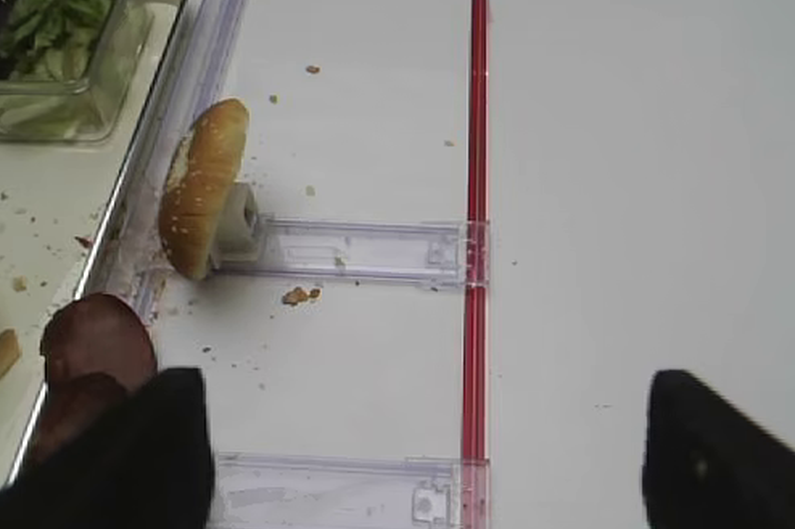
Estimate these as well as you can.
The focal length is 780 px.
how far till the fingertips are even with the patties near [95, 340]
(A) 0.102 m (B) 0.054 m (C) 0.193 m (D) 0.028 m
(C)
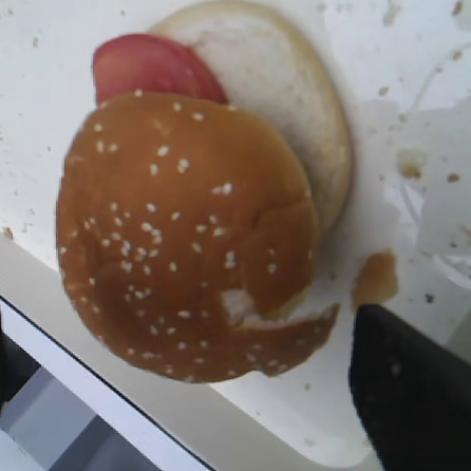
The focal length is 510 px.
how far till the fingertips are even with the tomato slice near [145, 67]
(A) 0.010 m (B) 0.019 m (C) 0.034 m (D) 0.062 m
(D)
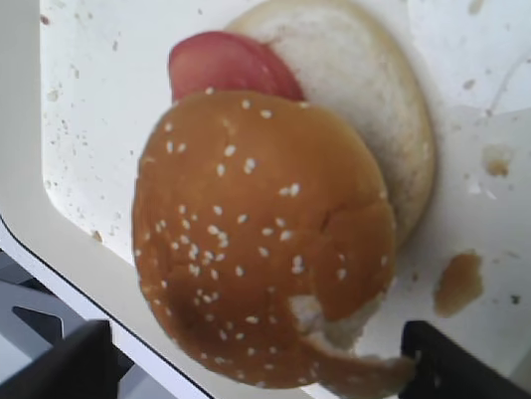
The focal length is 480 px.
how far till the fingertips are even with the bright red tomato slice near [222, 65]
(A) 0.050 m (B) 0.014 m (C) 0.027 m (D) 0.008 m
(A)
